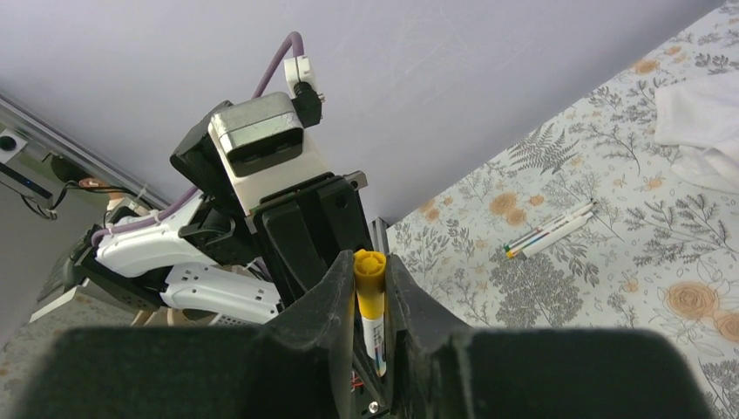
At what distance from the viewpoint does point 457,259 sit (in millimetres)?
601

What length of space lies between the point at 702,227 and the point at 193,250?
1.741 feet

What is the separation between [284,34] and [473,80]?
1.058ft

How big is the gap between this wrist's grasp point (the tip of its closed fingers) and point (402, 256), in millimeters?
550

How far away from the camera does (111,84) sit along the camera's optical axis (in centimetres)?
60.9

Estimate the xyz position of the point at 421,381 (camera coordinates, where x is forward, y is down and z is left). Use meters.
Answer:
(0.052, 0.023, -0.007)

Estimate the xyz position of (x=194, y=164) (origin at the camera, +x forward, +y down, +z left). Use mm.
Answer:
(271, -36, 128)

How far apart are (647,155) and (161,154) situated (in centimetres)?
77.5

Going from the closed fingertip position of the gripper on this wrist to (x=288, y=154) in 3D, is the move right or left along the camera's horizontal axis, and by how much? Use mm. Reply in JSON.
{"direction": "left", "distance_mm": 49}

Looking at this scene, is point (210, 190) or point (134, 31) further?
point (134, 31)

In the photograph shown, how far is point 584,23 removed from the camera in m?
0.607

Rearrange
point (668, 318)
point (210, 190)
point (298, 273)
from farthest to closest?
1. point (668, 318)
2. point (210, 190)
3. point (298, 273)

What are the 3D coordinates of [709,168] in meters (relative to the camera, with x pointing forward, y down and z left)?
(0.414, -0.051, -0.373)

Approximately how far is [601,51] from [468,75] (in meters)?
0.230

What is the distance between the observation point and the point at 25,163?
2.228ft

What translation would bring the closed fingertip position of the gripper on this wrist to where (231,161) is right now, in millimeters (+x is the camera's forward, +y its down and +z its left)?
(46, -45, 73)

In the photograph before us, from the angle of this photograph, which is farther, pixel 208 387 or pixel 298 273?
pixel 298 273

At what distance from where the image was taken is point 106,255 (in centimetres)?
43.5

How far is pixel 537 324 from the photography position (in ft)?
1.485

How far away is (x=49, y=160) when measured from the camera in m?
0.685

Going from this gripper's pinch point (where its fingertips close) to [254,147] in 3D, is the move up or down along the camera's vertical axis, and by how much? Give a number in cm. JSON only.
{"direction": "up", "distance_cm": 5.1}

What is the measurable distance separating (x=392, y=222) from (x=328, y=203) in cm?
61.4

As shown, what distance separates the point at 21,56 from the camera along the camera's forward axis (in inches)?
22.65

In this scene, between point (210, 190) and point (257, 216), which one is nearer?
point (257, 216)

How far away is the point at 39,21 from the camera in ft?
1.800

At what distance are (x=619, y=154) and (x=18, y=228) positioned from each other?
1209 millimetres

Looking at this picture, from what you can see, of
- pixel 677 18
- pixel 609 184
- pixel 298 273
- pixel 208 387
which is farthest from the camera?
pixel 677 18
